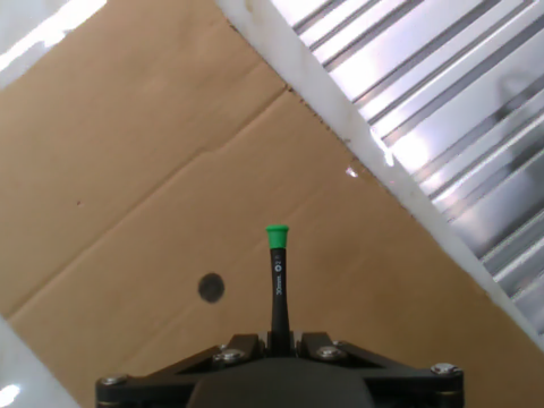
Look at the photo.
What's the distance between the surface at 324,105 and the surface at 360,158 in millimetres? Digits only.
52

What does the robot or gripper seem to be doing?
It seems to be holding a thin tool over the surface below, but the exact task isn't clear.

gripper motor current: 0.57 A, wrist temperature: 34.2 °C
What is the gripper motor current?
The gripper motor current is 0.57 A.

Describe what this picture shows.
A black gripper holds a thin black tool with a green end over a sheet of brown cardboard with a dark round spot, next to a shiny ridged metal surface.

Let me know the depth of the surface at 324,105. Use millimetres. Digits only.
416

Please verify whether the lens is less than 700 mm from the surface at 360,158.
Yes

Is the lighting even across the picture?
No, there are bright glare spots.

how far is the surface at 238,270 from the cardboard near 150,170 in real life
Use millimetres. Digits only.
105

